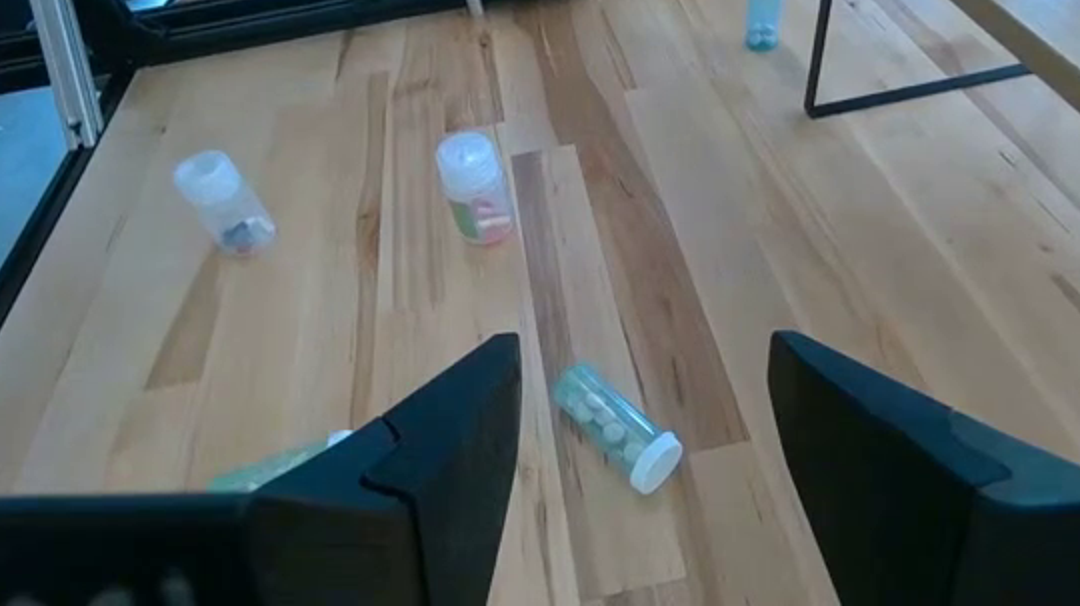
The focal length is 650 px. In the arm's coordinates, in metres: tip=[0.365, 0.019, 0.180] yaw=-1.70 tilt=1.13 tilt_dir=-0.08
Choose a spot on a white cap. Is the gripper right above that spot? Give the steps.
White cap: at (659, 457)
Spot straight below the gripper: below the image
Offset right in the image: about -0.003 m
Offset up in the image: about 0.064 m
Image right, in the arm's axes = (cos(yaw), sin(yaw)) = (cos(-1.70), sin(-1.70)) = (-0.129, -0.992)
Image up, in the arm's axes = (-sin(yaw), cos(yaw)) = (0.992, -0.129)
Move = offset right * image right + offset up * image up = -0.003 * (-0.129, -0.992) + 0.064 * (0.992, -0.129) = (0.064, -0.005) m
Goal = tip + move = (0.365, 0.019) + (0.064, -0.005) = (0.429, 0.014) m
Length of the move = sqrt(0.064^2 + (-0.005)^2) = 0.064 m
Lined up (within 0.02 m)? 0.064 >= 0.02, so no
